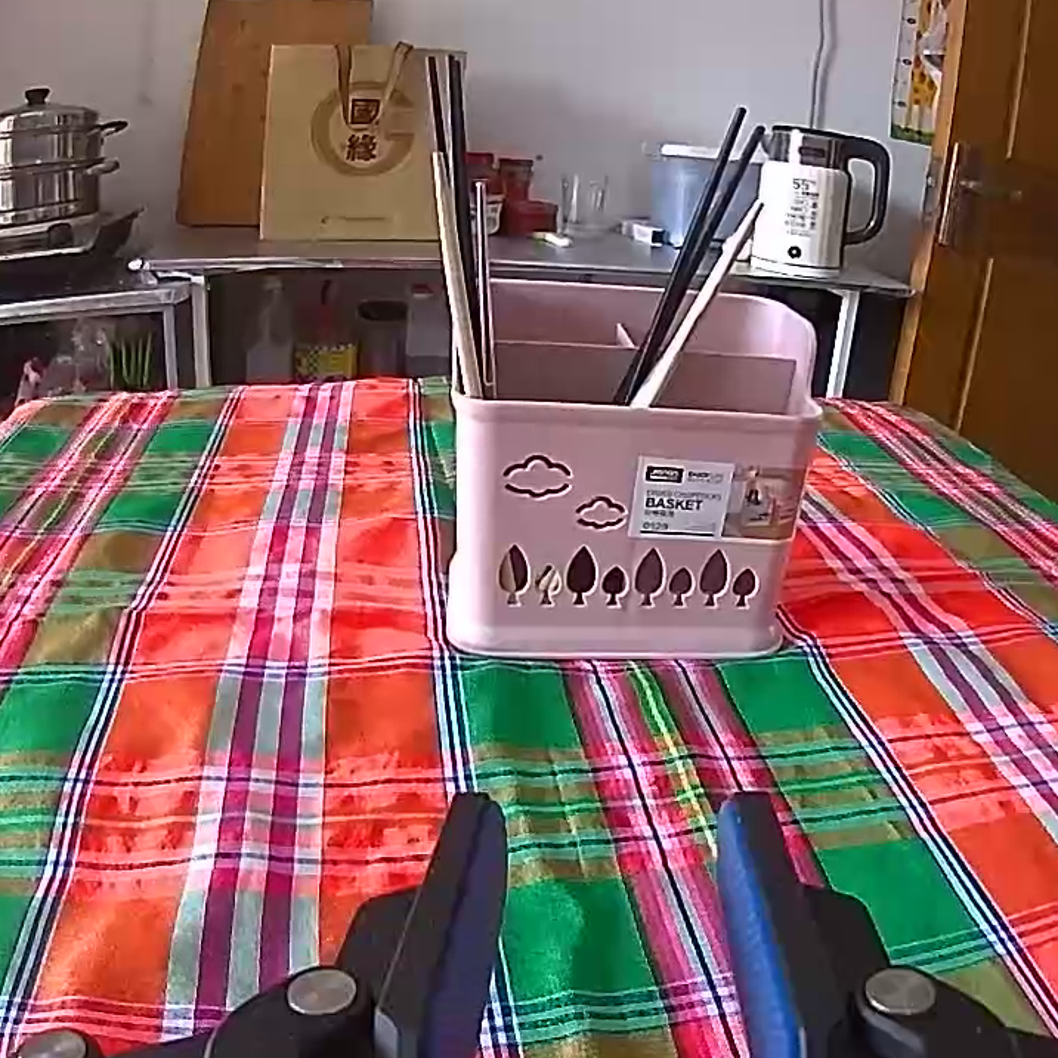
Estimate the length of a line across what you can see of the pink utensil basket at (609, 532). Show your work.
Physical size ≈ 13.8 cm
Edges: (457, 467), (805, 478)
Size in pixels = √((805 − 457)² + (478 − 467)²) = 348 px
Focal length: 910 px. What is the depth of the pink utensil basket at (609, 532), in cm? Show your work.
Depth = focal length × physical size / size in pixels = 910 × 13.8 / 348 = 36.1 cm
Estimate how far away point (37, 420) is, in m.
0.56
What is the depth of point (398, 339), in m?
1.55
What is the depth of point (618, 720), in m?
0.34
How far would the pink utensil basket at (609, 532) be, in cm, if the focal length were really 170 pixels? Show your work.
Depth = focal length × physical size / size in pixels = 170 × 13.8 / 348 = 6.7 cm
